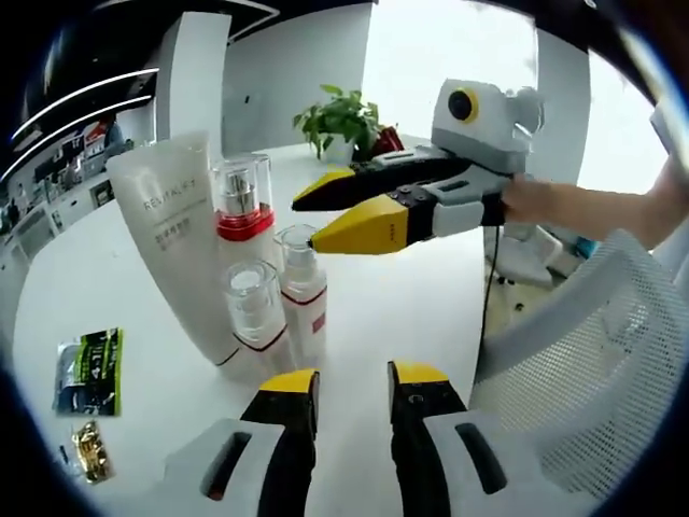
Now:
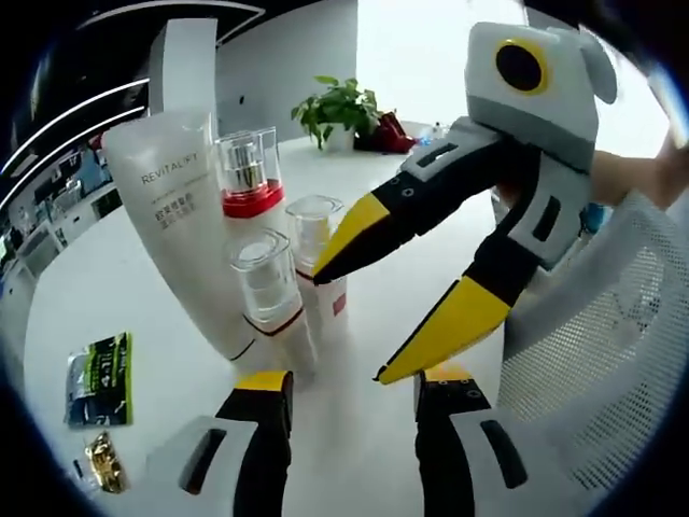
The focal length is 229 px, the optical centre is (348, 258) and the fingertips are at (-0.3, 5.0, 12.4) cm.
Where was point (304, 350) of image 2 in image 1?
[286, 362]
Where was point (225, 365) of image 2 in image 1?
[211, 368]
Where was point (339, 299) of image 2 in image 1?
[319, 318]
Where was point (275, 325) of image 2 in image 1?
[263, 343]
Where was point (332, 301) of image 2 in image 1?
[311, 320]
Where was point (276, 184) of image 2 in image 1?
[267, 209]
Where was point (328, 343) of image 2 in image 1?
[308, 355]
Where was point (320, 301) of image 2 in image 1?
[300, 320]
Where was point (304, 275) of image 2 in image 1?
[288, 296]
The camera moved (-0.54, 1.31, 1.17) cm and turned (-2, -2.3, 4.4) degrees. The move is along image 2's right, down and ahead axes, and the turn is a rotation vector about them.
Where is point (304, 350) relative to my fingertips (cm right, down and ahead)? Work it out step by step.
In image 1: (286, 362)
Lens distortion: small
Without the rotation = (286, 362) rotated by (2, 2.3, -4.4) degrees = (304, 356)
Shift in y = 356 − 350 = 6 px, too small to triangulate
Depth by eye ≈ 13.9 cm
Right of the camera ≈ -2.9 cm
Down from the camera ≈ 6.0 cm
From the fingertips = (right, down, depth) − fingertips = (-2.9, 6.0, 13.9) − (-0.3, 5.0, 12.4) = (-2.6, 1.0, 1.5) cm
If I closed now, would that point be between the fingertips? maybe
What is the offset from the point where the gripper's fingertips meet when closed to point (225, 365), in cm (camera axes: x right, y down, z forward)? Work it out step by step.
In image 1: (211, 368)
Lens distortion: too large to triangulate
Depth by eye ≈ 16.2 cm
Right of the camera ≈ -10.7 cm
Down from the camera ≈ 9.3 cm
From the fingertips = (right, down, depth) − fingertips = (-10.7, 9.3, 16.2) − (-0.3, 5.0, 12.4) = (-10.4, 4.3, 3.8) cm
If I closed now, would that point be between the fingertips? no
